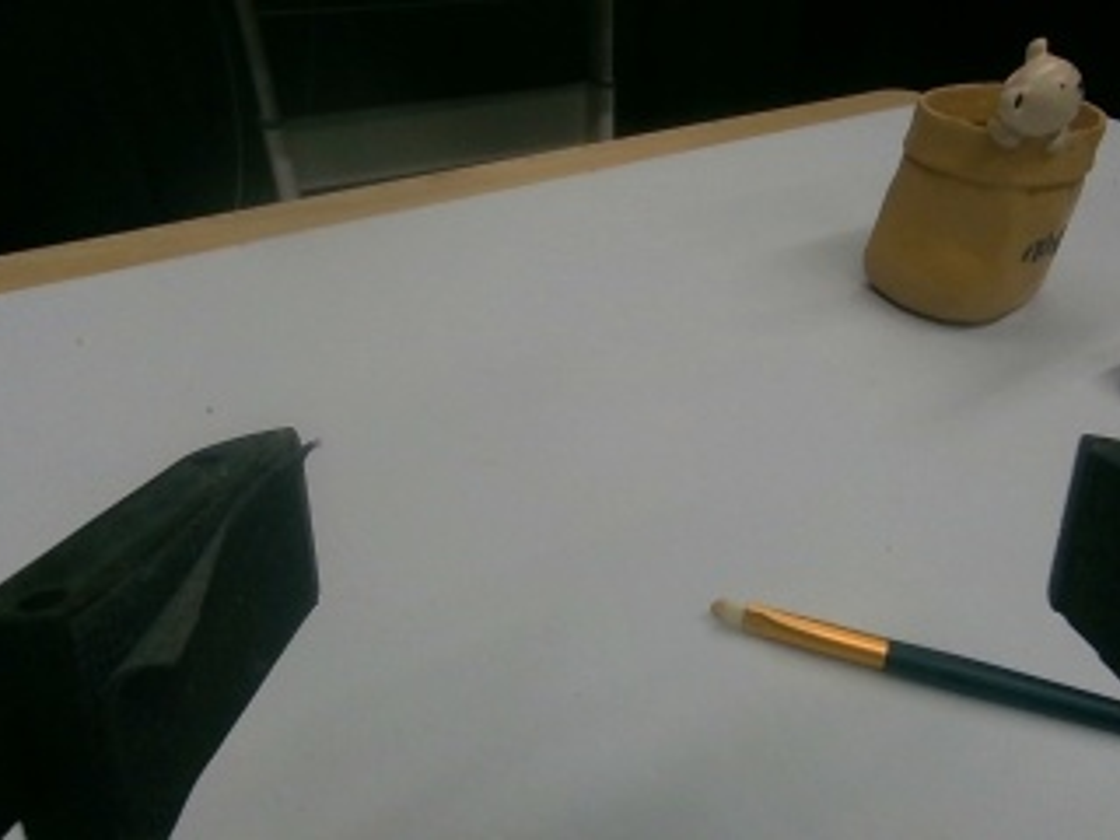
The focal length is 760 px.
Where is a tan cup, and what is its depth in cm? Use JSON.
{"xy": [981, 197], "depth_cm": 28.9}
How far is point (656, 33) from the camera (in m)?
1.814
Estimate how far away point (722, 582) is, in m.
0.210
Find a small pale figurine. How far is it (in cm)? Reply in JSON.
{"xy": [1037, 103], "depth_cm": 25.9}
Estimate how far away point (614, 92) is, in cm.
180.2
